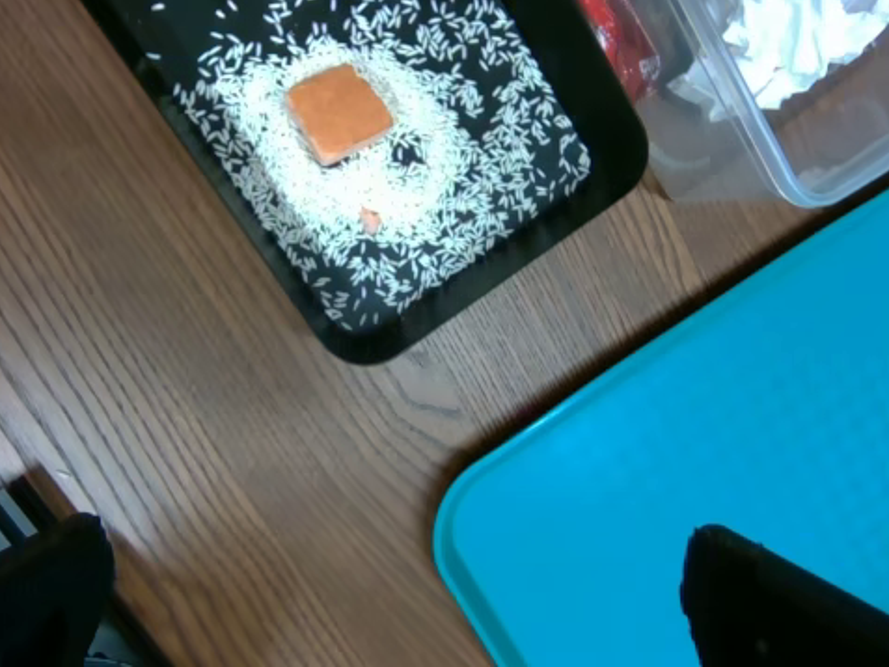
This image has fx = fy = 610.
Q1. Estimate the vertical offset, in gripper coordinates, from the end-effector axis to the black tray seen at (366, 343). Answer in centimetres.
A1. It's 7.2 centimetres down in the gripper's frame.

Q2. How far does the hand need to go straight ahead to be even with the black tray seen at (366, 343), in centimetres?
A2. 21.1 centimetres ahead.

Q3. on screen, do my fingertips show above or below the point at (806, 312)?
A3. The fingertips appear below the point at (806, 312) in the shot.

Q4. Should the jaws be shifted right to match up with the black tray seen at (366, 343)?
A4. no

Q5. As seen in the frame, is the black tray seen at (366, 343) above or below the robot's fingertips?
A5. The black tray seen at (366, 343) appears above the robot's fingertips in the frame.

